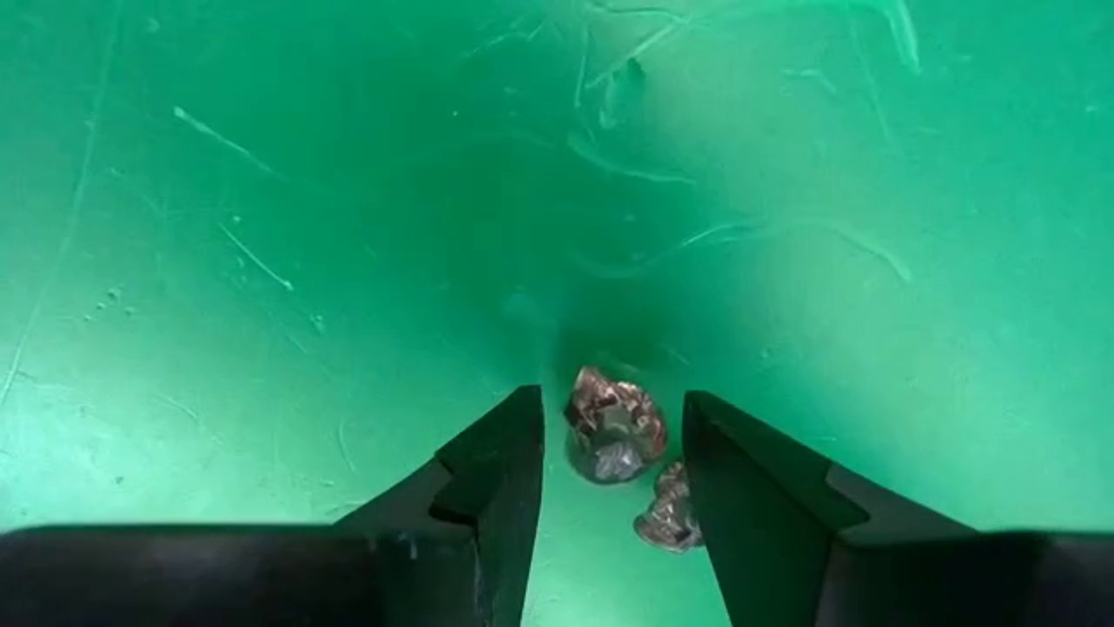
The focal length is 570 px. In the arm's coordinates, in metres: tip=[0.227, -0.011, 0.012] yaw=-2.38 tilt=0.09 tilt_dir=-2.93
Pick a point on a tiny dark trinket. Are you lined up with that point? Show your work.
Tiny dark trinket: at (613, 424)
Spot straight below the gripper: (616, 412)
Error right in the picture ≈ -0.001 m
Error up in the picture ≈ 0.000 m
Picture right, in the arm's axes = (cos(yaw), sin(yaw)) = (cos(-2.38), sin(-2.38)) = (-0.724, -0.690)
Picture up, in the arm's axes = (-sin(yaw), cos(yaw)) = (0.690, -0.724)
Move = error right × picture right + error up × picture up = -0.001 × (-0.724, -0.690) + 0.000 × (0.690, -0.724) = (0.001, 0.001) m
Target = tip + move = (0.227, -0.011) + (0.001, 0.001) = (0.228, -0.010) m
Length of the move = √(0.001² + 0.001²) = 0.001 m
Lined up (within 0.02 m)? 0.001 < 0.02, so yes
